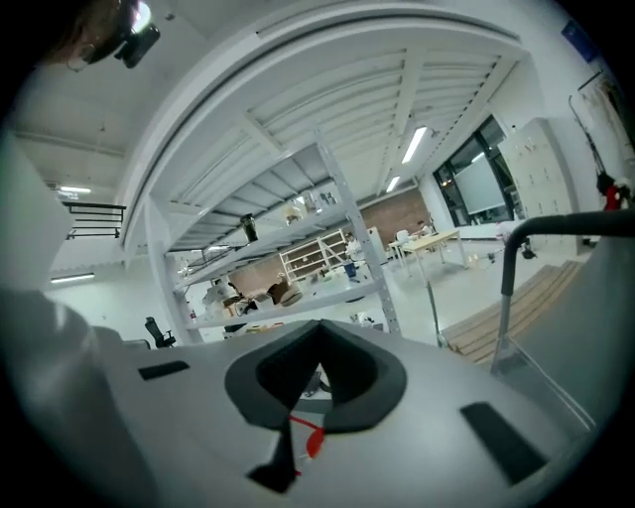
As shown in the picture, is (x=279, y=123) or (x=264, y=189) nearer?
(x=264, y=189)

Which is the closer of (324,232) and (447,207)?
(324,232)

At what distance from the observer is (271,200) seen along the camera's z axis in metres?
1.327

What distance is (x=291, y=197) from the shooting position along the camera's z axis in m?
1.395

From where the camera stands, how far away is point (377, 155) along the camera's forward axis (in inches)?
111.18

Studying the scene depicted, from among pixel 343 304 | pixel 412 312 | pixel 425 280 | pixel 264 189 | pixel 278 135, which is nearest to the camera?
pixel 264 189

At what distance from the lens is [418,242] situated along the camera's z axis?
106.64 inches

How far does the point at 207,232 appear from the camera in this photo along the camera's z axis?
1.359 m

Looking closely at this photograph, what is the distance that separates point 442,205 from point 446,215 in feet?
1.181

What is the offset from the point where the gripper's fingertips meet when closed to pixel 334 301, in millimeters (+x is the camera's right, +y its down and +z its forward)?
(82, 221, 640)

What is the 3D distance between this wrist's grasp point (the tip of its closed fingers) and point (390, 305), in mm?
707

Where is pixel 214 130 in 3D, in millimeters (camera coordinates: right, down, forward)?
(-997, -1115, 1014)

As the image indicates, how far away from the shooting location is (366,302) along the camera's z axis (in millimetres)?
2911

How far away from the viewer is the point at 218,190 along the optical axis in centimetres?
222.7

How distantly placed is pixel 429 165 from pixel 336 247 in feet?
14.343

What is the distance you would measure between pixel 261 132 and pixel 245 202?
2.958 ft

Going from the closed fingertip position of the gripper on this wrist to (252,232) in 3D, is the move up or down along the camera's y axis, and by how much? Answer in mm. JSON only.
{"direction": "up", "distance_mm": 151}

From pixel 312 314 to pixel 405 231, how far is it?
3.468 m

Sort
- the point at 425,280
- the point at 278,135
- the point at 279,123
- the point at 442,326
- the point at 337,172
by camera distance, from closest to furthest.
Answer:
1. the point at 337,172
2. the point at 442,326
3. the point at 279,123
4. the point at 278,135
5. the point at 425,280

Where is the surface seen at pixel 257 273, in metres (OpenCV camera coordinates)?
(-2.892, 1.155, 6.522)

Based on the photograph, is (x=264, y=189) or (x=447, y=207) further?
(x=447, y=207)

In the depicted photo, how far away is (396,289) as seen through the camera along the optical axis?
9.525ft

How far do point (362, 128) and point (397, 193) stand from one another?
327.4 centimetres

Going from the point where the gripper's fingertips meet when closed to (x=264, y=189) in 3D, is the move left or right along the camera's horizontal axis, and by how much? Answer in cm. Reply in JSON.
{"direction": "left", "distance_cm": 42.7}

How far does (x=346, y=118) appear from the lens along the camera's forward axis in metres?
1.670

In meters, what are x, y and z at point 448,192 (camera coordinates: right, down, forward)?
(4.041, -1.739, 3.682)

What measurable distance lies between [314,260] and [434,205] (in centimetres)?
497.3
